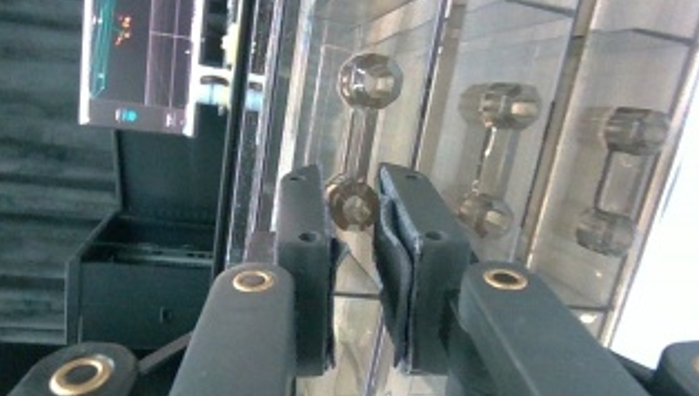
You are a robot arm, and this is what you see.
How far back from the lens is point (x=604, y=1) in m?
0.113
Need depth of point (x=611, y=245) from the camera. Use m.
0.126
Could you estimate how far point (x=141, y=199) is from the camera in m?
1.352
